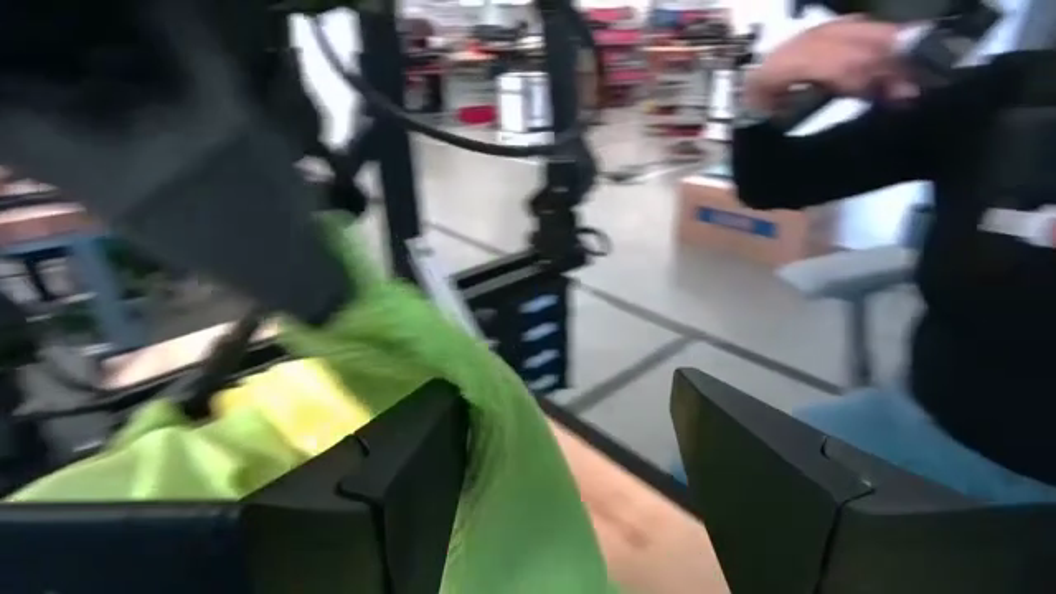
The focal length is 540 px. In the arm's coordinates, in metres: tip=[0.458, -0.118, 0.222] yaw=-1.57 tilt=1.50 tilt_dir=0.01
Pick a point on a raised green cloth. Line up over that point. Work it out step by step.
Raised green cloth: pixel (495, 413)
Going straight down, the gripper lands: below the picture
Gap right in the picture ≈ -0.017 m
Gap up in the picture ≈ -0.002 m
Picture right, in the arm's axes = (cos(yaw), sin(yaw)) = (cos(-1.57), sin(-1.57)) = (0.001, -1.000)
Picture up, in the arm's axes = (-sin(yaw), cos(yaw)) = (1.000, 0.001)
Move = gap right · picture right + gap up · picture up = -0.017 · (0.001, -1.000) + (-0.002) · (1.000, 0.001) = (-0.002, 0.017) m
New position = tip + move = (0.458, -0.118) + (-0.002, 0.017) = (0.456, -0.101) m
Length of the move = √((-0.002)² + 0.017²) = 0.017 m
Lined up already (within 0.02 m)? 0.017 < 0.02, so yes
